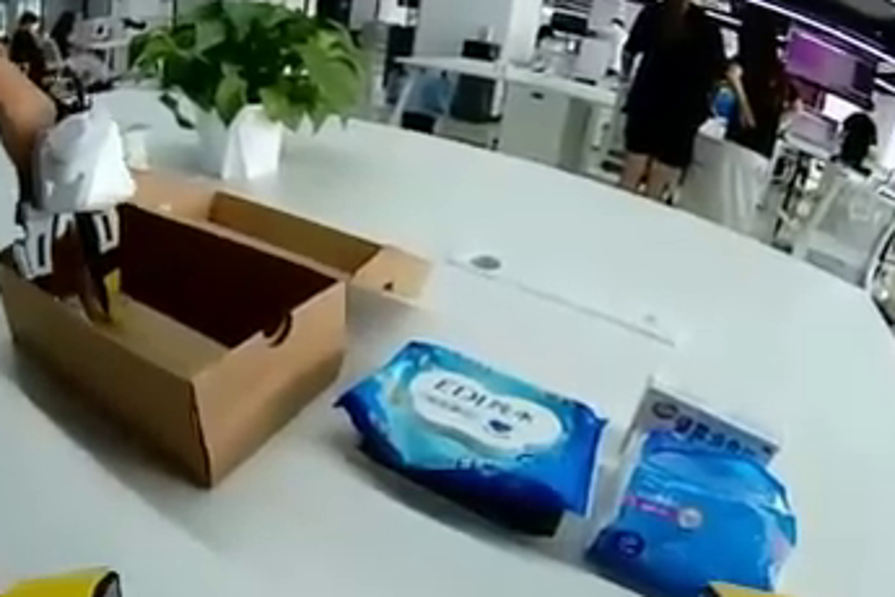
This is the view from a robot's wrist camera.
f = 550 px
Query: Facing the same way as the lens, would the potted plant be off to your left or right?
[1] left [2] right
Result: [1]
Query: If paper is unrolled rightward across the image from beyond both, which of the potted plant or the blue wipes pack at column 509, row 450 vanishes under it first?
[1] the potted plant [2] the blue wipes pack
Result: [1]
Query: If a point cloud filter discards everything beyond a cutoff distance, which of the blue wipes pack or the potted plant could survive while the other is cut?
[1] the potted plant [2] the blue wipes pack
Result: [2]
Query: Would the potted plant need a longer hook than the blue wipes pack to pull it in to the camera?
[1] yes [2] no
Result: [1]
